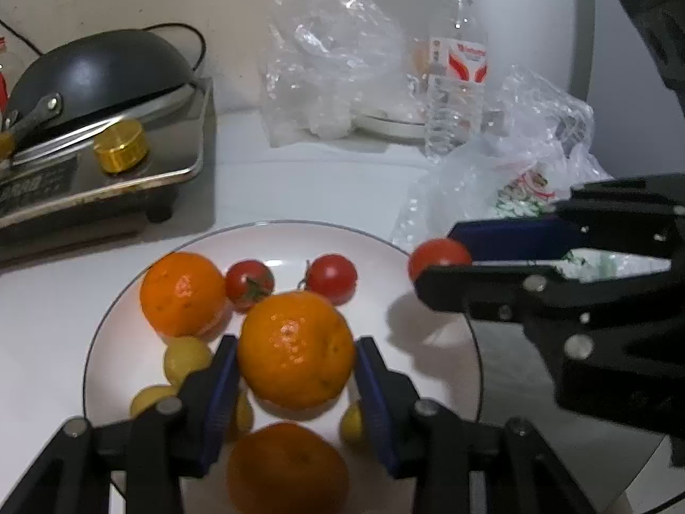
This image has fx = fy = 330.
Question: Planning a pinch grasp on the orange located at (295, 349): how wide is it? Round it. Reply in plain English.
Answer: Just about 4 cm.

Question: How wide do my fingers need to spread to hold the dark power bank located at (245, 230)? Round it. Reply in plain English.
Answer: This image doesn't seem to have a dark power bank in it.

